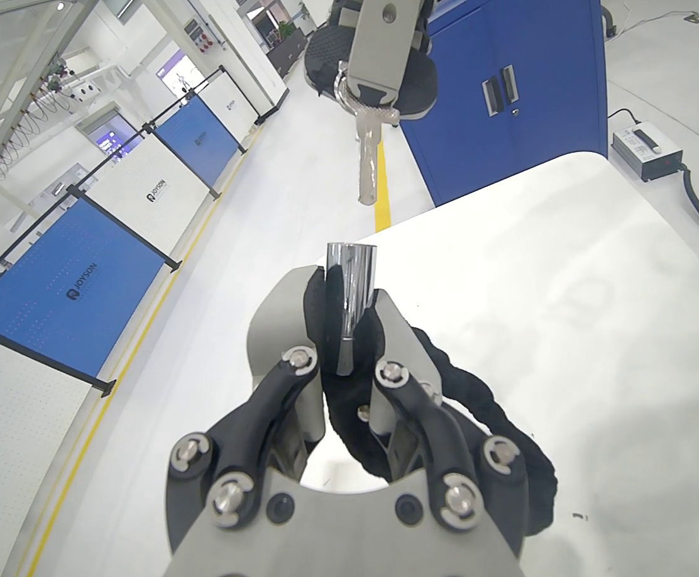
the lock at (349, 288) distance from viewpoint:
115 mm.
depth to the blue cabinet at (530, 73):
874 mm.
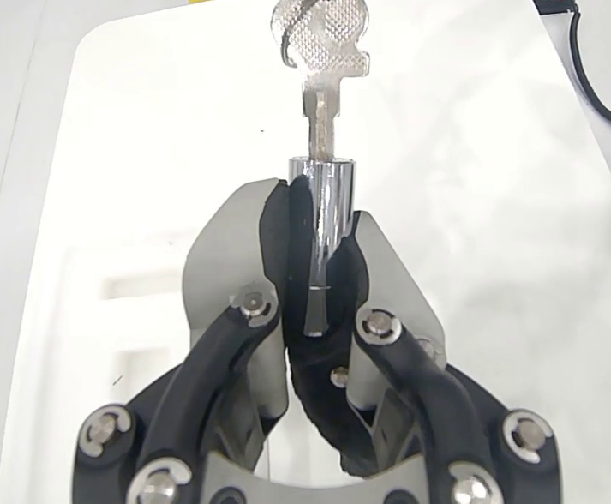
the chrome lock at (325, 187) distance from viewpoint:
105 mm.
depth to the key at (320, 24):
96 mm.
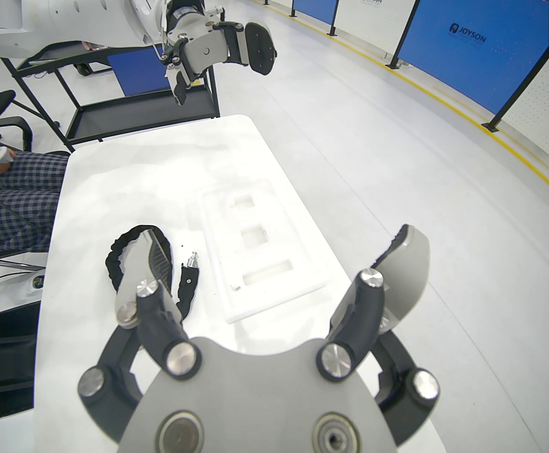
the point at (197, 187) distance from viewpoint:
543 mm.
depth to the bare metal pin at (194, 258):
436 mm.
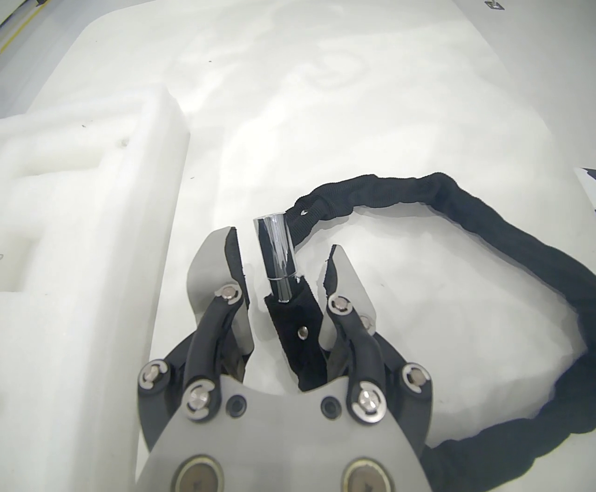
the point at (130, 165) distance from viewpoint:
154 mm.
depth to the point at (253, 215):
176 mm.
